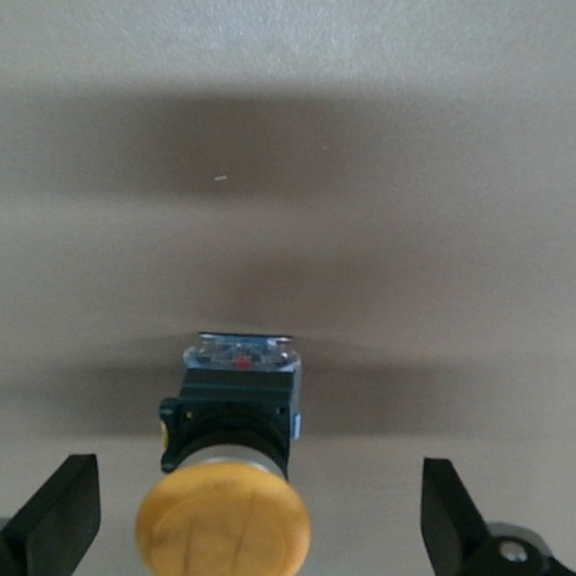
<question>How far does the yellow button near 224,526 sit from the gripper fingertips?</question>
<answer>4.7 centimetres</answer>
